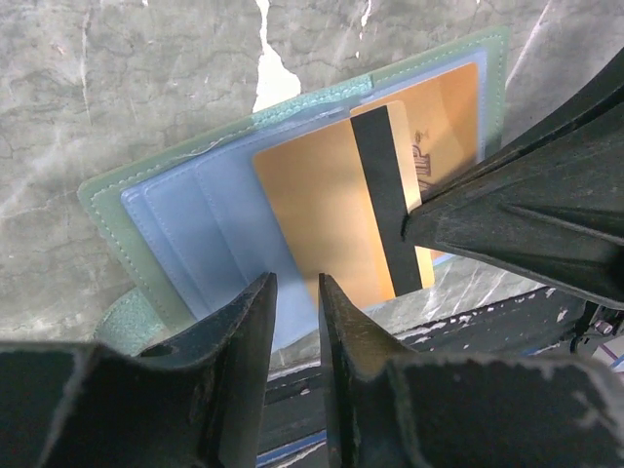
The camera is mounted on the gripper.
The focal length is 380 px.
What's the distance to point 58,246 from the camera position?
119 mm, roughly.
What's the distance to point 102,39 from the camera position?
101 mm, roughly.
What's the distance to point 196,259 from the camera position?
137 mm, roughly.
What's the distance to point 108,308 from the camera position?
136 mm, roughly.
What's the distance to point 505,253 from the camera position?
143 mm, roughly.
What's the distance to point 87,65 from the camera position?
102 mm, roughly.
